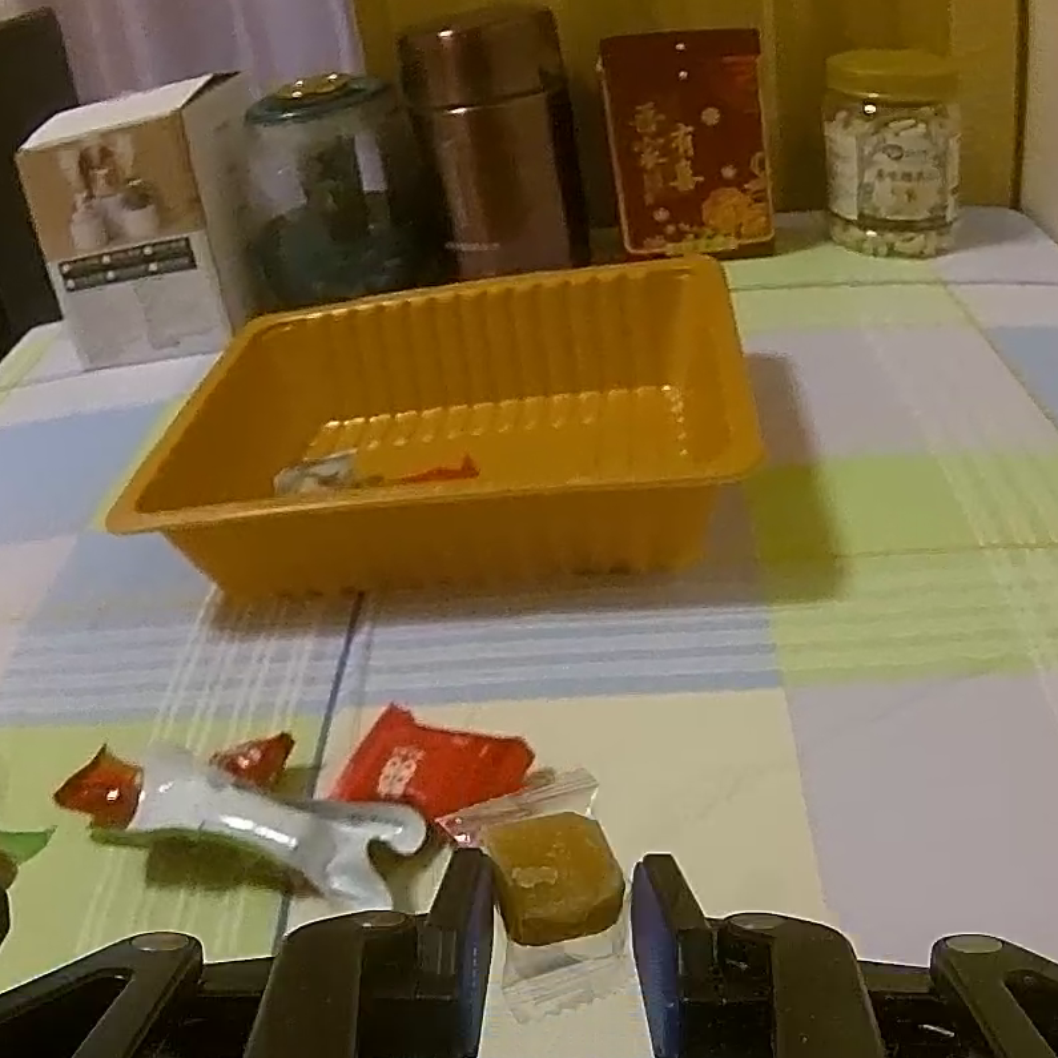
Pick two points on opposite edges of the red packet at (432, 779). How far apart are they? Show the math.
True size ≈ 3.0 cm
Edges: (423, 813), (446, 729)
Apparent size = √((446 − 423)² + (813 − 729)²) = 87 px
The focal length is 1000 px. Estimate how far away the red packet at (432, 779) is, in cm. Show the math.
Depth = focal length × true size ÷ apparent size = 1000 × 3.0 ÷ 87 = 34.5 cm
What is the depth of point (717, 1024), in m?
0.091
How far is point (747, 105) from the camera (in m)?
0.583
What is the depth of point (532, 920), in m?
0.125
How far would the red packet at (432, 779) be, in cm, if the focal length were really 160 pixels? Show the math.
Depth = focal length × true size ÷ apparent size = 160 × 3.0 ÷ 87 = 5.5 cm
